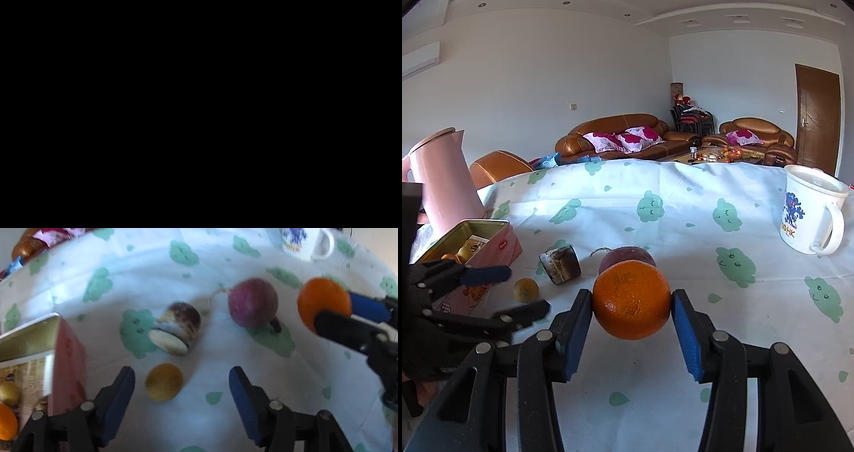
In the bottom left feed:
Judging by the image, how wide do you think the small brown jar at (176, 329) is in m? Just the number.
0.035
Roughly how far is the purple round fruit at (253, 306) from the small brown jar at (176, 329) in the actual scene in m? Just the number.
0.069
